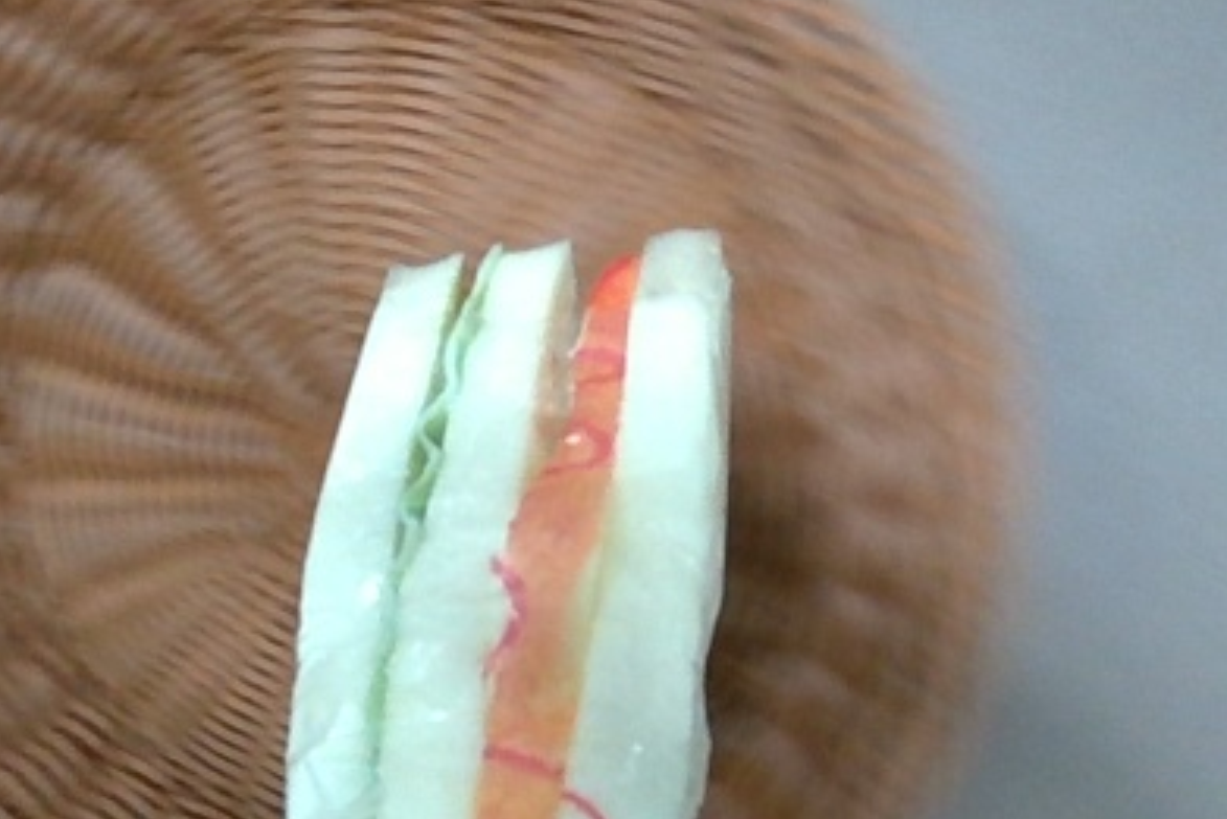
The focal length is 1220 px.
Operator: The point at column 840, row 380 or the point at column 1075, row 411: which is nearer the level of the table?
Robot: point at column 1075, row 411
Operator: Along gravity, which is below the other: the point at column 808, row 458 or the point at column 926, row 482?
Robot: point at column 808, row 458
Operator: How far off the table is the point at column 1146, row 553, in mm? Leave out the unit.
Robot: 0
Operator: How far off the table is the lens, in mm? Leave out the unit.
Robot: 300
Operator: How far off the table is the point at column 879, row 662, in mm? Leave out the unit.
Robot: 44
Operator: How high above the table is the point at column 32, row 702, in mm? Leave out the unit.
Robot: 25
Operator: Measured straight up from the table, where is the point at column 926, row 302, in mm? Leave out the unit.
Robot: 51
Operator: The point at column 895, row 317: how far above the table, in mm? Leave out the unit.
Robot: 43
